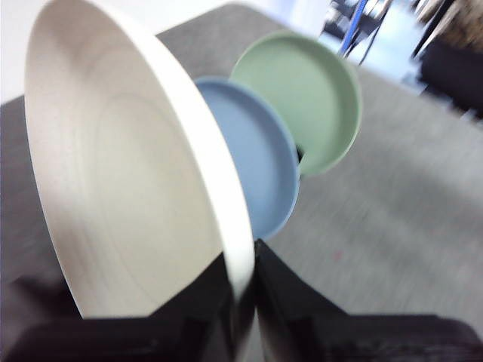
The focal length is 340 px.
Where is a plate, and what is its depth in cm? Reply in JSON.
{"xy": [259, 139], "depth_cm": 37.2}
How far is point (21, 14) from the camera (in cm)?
47.2
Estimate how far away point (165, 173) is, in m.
0.154
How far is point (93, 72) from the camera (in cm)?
16.6
